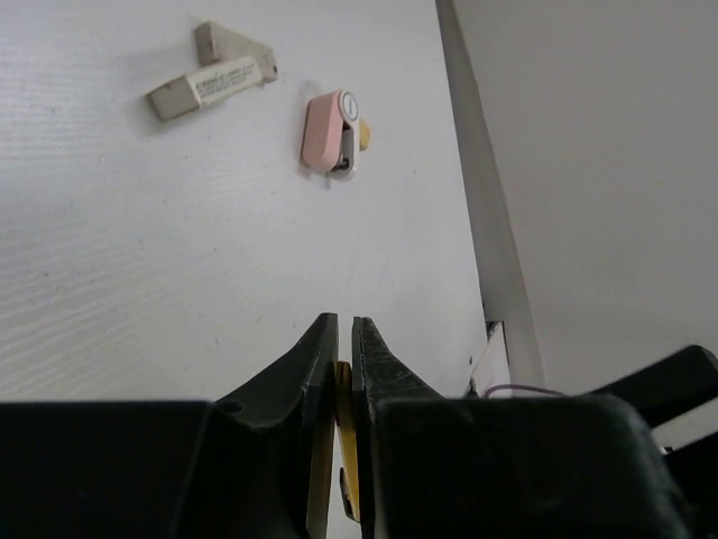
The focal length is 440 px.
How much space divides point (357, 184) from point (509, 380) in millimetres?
597

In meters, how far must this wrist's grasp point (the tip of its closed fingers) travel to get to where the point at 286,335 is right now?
0.156

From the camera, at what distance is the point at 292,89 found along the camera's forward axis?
0.315 metres

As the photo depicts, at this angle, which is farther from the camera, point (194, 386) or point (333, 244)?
point (333, 244)

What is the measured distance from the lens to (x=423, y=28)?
551 millimetres

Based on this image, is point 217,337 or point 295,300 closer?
point 217,337

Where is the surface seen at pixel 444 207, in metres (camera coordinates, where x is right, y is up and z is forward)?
(0.110, 0.091, 0.584)

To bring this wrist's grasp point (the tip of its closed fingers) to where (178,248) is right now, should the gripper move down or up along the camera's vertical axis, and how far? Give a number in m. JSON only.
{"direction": "up", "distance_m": 0.030}

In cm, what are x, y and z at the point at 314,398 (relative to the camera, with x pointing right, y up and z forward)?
(-0.9, -2.3, 8.1)

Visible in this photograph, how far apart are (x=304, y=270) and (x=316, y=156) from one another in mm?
81

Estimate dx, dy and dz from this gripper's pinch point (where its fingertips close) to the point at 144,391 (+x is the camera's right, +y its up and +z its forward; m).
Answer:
(-0.098, -0.039, 0.057)

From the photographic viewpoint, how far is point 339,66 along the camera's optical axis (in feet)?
1.219

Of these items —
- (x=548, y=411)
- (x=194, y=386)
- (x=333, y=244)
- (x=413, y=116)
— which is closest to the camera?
(x=548, y=411)

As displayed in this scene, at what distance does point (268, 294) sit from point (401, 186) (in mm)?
234

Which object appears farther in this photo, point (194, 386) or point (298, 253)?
point (298, 253)

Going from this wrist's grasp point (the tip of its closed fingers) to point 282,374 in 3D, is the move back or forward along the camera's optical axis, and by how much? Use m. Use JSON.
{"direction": "back", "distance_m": 0.057}

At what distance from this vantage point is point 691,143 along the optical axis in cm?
60.2

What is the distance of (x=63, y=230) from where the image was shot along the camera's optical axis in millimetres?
180

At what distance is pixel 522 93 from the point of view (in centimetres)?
65.7

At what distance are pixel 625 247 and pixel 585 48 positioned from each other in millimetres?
299

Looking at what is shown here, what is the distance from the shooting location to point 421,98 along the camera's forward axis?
0.531 meters

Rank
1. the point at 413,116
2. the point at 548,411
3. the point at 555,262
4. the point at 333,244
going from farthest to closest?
1. the point at 555,262
2. the point at 413,116
3. the point at 333,244
4. the point at 548,411

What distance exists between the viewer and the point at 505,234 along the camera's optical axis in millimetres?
741

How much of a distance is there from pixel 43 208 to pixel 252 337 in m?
0.131

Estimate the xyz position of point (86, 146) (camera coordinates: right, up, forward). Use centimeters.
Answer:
(-12.0, 5.6, 19.0)

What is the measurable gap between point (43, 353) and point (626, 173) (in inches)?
28.48

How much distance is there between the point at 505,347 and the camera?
2.665ft
